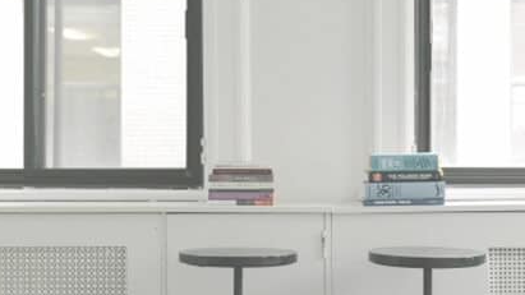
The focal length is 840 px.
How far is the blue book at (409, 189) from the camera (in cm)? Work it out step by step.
Edges: (364, 191), (444, 188)
Real size ≈ 31.7 cm
Size in the image = sqrt((444 - 364)^2 + (191 - 188)^2) = 80 px
Depth = focal length * real size / size in the image = 840 * 31.7 / 80 = 332.9 cm
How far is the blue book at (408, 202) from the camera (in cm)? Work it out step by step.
Edges: (362, 202), (444, 201)
Real size ≈ 32.0 cm
Size in the image = sqrt((444 - 362)^2 + (202 - 201)^2) = 82 px
Depth = focal length * real size / size in the image = 840 * 32.0 / 82 = 327.8 cm
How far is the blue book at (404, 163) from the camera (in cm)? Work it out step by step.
Edges: (369, 163), (439, 162)
Real size ≈ 28.2 cm
Size in the image = sqrt((439 - 369)^2 + (163 - 162)^2) = 70 px
Depth = focal length * real size / size in the image = 840 * 28.2 / 70 = 338.4 cm
